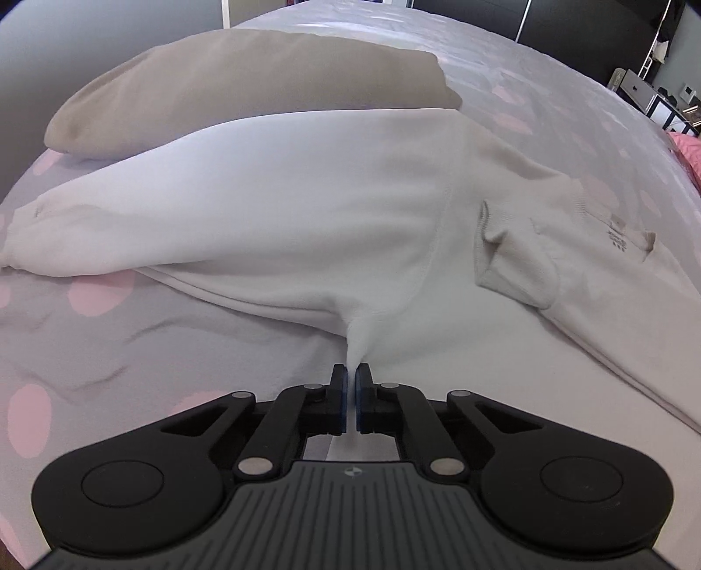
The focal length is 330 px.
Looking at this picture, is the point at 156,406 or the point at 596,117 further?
the point at 596,117

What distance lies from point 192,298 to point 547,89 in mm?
848

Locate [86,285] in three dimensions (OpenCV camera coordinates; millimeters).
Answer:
(-231, -5, 210)

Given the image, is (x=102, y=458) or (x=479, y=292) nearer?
(x=102, y=458)

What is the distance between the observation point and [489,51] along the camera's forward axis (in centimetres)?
65.5

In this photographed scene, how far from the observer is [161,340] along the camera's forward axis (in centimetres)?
19.8

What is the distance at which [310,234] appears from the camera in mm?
213

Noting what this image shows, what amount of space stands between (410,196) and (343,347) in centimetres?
11.6

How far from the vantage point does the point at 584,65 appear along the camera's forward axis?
133.8cm

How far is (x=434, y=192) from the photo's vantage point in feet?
0.746

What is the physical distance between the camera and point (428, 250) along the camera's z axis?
0.752ft

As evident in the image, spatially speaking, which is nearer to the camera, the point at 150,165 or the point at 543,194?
the point at 150,165

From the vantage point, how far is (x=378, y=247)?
221mm

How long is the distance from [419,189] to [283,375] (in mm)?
160

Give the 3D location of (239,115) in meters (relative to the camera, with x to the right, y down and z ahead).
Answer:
(-0.103, -0.156, 0.247)

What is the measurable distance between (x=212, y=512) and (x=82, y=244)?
0.267 meters

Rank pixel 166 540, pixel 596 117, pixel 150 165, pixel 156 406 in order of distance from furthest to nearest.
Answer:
pixel 596 117 → pixel 150 165 → pixel 156 406 → pixel 166 540

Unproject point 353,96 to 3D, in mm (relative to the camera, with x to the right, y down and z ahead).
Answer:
(-1, -174, 255)

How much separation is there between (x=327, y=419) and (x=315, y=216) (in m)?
0.154

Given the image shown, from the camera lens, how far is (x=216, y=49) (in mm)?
293

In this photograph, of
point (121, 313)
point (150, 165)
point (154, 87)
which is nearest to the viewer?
point (121, 313)

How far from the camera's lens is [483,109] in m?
0.424
